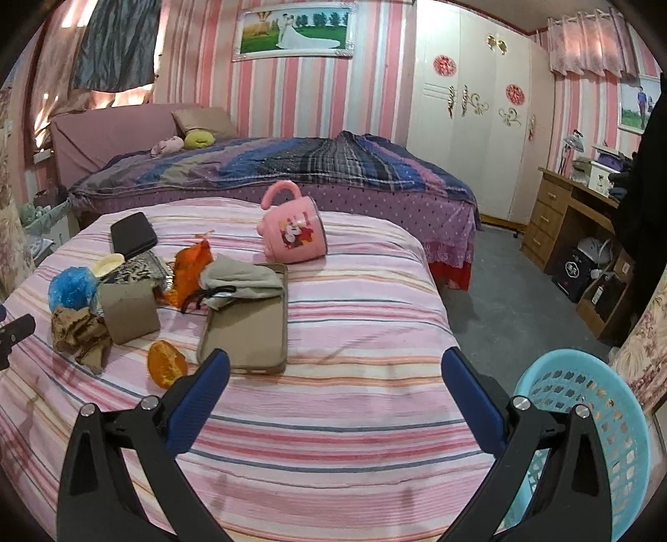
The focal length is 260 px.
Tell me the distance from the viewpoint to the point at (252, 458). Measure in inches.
4.8 inches.
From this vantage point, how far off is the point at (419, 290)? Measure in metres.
0.286 metres.
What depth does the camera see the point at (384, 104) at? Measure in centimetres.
224.9 centimetres.
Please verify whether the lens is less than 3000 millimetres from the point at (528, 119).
Yes.
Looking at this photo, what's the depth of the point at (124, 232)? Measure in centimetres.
33.7 centimetres.
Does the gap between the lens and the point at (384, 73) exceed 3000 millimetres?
No.
